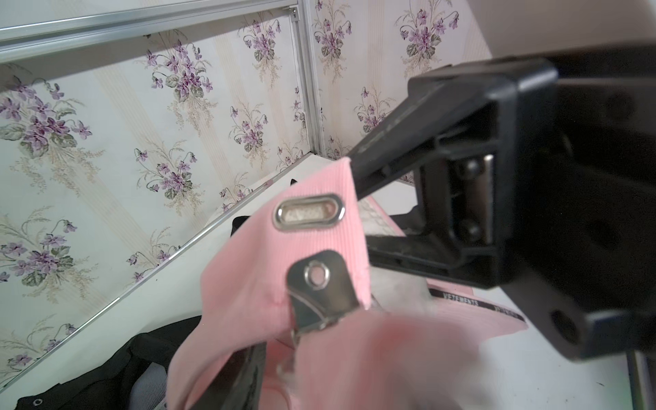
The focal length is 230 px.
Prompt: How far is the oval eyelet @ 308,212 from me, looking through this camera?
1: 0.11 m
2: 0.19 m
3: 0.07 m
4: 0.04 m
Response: 3

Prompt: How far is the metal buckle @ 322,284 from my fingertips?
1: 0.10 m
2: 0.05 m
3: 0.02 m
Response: 2

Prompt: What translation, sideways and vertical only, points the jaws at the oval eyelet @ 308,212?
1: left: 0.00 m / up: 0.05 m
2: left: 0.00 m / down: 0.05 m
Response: 1

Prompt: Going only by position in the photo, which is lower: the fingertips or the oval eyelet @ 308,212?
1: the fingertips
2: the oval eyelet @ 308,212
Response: 1

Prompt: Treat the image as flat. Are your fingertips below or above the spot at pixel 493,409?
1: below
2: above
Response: 2

